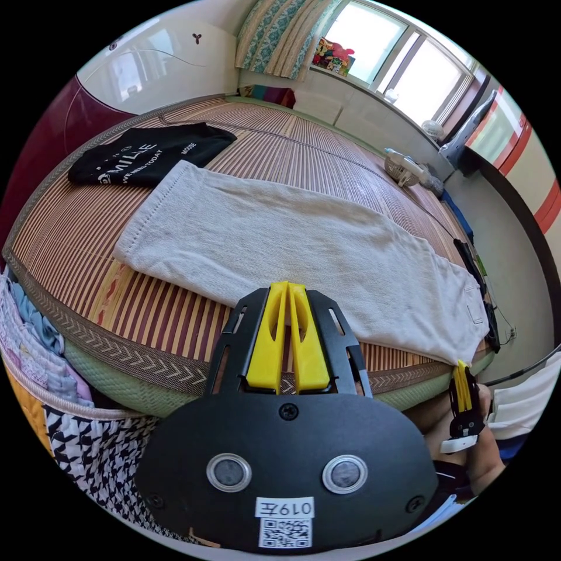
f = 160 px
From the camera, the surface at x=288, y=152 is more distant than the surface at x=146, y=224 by 29.6cm.
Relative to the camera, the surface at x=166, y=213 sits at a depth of 17.8cm.
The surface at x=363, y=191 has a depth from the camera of 44.9cm.
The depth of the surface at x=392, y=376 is 23.4cm.
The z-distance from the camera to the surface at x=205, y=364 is 16.3cm.
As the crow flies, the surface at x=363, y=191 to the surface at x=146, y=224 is 56.6cm.
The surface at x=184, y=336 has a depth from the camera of 16.6cm.
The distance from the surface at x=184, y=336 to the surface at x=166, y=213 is 16.2cm.
